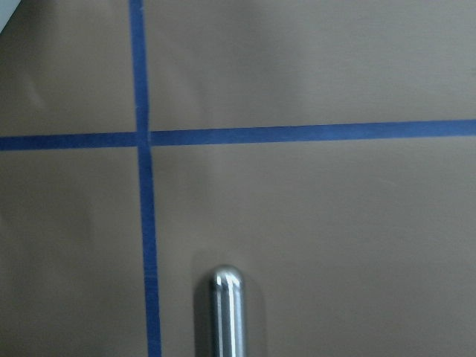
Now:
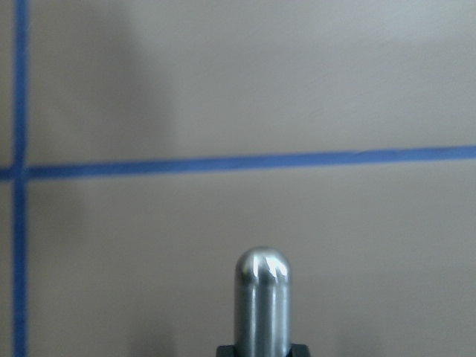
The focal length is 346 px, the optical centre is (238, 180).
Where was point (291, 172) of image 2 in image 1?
[441, 139]
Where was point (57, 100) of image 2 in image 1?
[180, 59]
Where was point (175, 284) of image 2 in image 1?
[302, 257]
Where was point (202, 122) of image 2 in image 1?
[339, 81]
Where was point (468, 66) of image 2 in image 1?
out of view
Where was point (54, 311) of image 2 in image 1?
[182, 275]
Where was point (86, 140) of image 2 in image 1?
[211, 102]
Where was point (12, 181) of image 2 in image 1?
[138, 145]
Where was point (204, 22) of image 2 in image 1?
out of view
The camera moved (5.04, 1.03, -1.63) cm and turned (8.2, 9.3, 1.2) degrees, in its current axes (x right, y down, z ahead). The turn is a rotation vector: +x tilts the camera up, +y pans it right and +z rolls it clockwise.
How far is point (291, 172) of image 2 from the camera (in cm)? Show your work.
Same point in image 1: (441, 139)
Lens distortion: small
Without the rotation = (441, 139) rotated by (-8.2, -9.3, -1.2) degrees = (370, 187)
Parallax in x = 370 - 291 = 79 px
Pixels from centre = 370 - 238 = 132 px
Depth = (focal length * move right - pixels from centre * move ahead) / parallax = (346 * 5.04 - 132 * (-1.63)) / 79 = (1743.84 - (-215.16)) / 79 = 1959 / 79 = 24.8 cm
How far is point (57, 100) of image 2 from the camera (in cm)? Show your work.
Same point in image 1: (180, 59)
Lens distortion: small
Without the rotation = (180, 59) rotated by (-8.2, -9.3, -1.2) degrees = (121, 110)
Parallax in x = 121 - 57 = 64 px
Pixels from centre = 121 - 238 = -117 px
Depth = (focal length * move right - pixels from centre * move ahead) / parallax = (346 * 5.04 - (-117) * (-1.63)) / 64 = (1743.84 - 190.71) / 64 = 1553.13 / 64 = 24.3 cm
